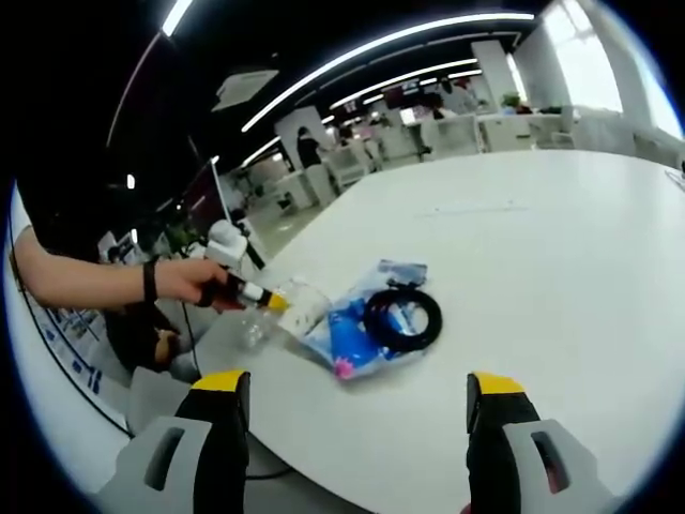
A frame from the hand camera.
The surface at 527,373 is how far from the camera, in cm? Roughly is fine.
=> 17
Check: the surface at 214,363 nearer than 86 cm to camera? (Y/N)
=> Y
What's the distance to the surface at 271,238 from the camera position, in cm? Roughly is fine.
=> 355
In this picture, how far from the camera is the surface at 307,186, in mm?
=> 3782
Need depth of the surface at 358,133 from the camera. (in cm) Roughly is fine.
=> 318
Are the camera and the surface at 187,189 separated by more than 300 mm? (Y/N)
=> Y
